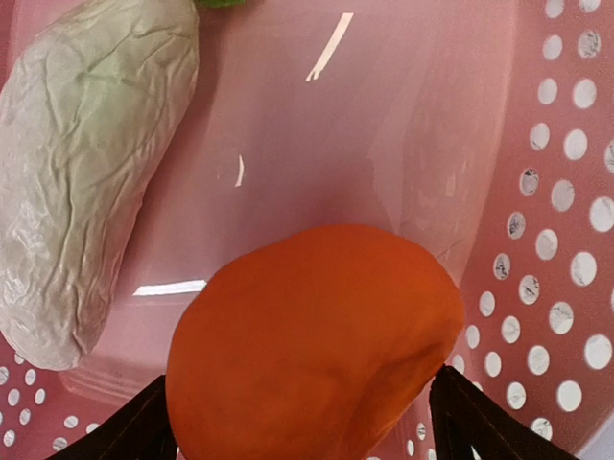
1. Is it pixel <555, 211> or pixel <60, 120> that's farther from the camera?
pixel <555, 211>
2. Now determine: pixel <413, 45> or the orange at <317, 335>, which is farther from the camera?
pixel <413, 45>
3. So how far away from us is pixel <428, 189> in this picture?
approx. 10.8 centimeters
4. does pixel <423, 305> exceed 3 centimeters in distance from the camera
yes
